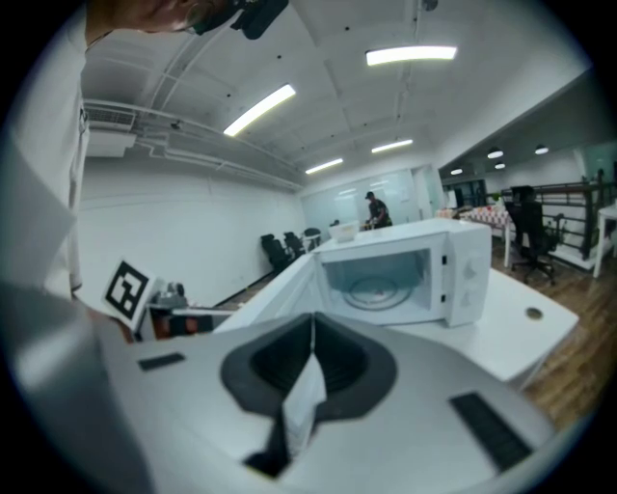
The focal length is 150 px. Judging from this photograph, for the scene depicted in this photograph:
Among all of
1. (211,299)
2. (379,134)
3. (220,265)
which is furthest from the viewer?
(379,134)

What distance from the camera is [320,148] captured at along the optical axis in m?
4.357

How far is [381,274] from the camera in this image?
0.571m

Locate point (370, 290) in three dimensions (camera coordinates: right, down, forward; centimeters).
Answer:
(22.0, 18.3, 51.3)

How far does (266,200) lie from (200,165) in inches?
84.35

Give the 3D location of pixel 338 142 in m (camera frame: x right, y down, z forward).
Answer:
(0.855, -3.243, 4.126)

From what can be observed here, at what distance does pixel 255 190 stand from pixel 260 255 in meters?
1.911

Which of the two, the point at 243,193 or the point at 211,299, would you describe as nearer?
the point at 211,299

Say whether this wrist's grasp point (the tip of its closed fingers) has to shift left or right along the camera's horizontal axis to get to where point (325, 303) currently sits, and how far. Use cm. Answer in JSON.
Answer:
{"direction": "right", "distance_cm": 4.7}

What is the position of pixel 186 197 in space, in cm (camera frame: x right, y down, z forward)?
(-248.1, -89.1, 226.9)

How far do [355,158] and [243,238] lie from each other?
15.531ft

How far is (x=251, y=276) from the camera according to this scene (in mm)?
3430

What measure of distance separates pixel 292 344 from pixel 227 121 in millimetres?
3796

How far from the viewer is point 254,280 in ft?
11.434

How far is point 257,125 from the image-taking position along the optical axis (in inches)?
115.93

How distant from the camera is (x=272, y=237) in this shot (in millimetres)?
3409

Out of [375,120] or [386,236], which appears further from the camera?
[375,120]

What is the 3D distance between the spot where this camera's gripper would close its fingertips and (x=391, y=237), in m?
0.323

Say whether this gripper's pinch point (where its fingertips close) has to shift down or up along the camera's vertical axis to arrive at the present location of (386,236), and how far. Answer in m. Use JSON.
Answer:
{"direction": "up", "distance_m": 0.068}

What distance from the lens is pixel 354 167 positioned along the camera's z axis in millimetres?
4955

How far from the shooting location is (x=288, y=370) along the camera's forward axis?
0.238 feet

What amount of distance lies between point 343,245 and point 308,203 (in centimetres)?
571.8

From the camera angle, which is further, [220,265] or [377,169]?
[377,169]

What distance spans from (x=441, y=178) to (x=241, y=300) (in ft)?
22.210

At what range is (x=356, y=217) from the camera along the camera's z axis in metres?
5.164

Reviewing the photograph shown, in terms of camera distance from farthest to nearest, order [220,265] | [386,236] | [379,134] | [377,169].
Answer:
[377,169] > [379,134] > [220,265] > [386,236]

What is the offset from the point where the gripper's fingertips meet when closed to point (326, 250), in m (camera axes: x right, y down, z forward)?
(0.045, -0.031, 0.288)
